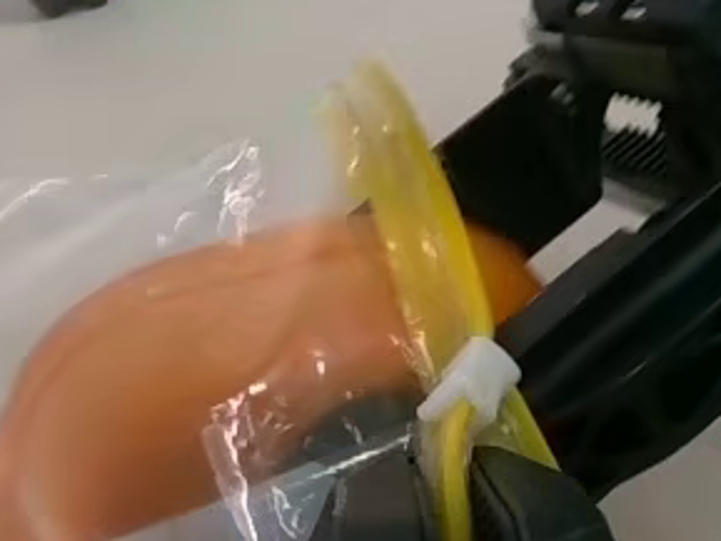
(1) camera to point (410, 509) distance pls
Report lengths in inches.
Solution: Approximately 3 inches.
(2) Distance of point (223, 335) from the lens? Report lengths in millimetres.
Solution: Approximately 134 millimetres.
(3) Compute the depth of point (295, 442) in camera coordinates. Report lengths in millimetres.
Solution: Approximately 122 millimetres.
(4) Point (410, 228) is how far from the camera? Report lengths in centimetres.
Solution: Approximately 12 centimetres.
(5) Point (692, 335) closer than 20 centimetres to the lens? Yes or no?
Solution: Yes.
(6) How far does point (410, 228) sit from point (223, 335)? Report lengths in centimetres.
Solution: Approximately 3 centimetres.
